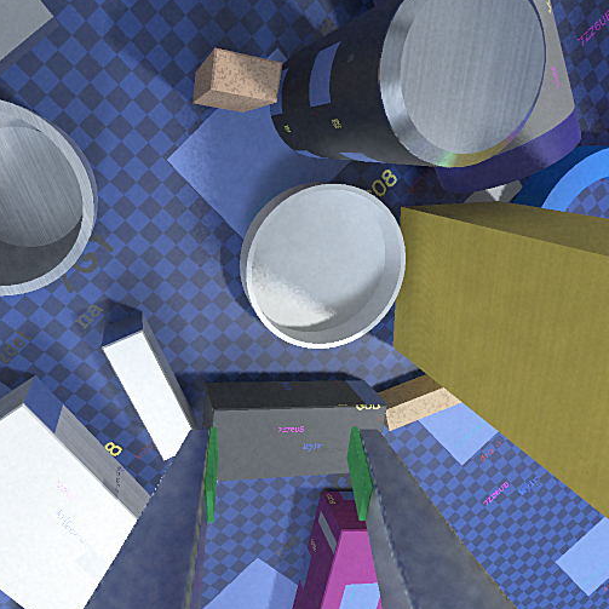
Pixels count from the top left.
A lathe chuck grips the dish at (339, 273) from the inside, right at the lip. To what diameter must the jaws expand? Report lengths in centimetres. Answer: 8.5 centimeters.
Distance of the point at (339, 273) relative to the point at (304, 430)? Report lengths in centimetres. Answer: 9.3 centimeters.
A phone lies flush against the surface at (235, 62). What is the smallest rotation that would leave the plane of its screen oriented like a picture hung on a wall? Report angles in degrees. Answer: 90°.
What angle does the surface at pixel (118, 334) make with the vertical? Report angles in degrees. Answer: 1°.
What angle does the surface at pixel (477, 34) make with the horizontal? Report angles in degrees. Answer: 0°.
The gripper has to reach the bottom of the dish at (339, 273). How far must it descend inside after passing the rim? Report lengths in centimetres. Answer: 1.9 centimeters.
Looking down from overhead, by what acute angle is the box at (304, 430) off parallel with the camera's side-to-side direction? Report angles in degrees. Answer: 7°.
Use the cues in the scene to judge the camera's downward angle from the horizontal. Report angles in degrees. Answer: 65°.
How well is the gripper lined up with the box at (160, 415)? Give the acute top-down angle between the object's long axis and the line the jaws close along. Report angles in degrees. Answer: 69°.
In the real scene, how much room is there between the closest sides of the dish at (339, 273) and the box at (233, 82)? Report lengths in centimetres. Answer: 4.5 centimeters.
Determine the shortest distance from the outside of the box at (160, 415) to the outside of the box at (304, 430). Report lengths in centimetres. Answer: 0.5 centimeters.
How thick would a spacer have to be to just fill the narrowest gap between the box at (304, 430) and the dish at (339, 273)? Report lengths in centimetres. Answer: 3.0 centimeters.
